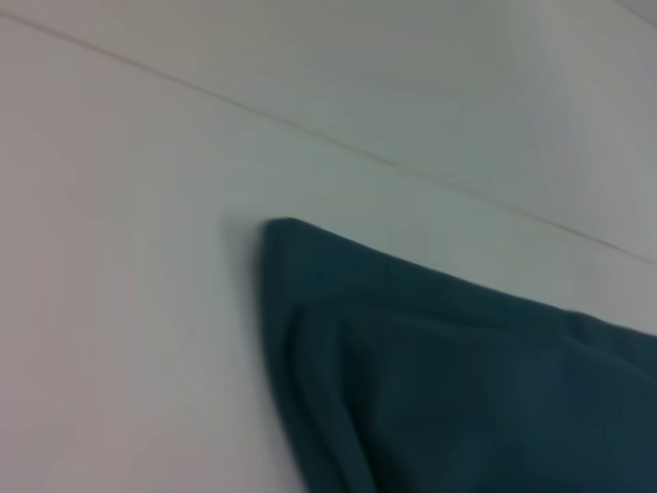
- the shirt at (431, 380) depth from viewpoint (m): 0.246
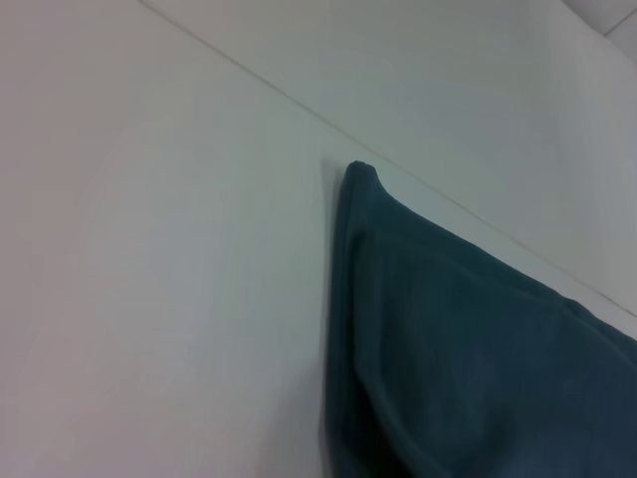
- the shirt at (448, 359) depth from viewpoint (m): 0.281
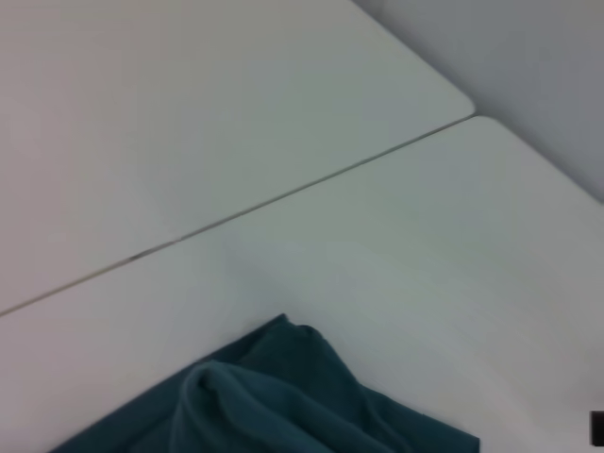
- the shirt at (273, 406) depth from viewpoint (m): 0.350
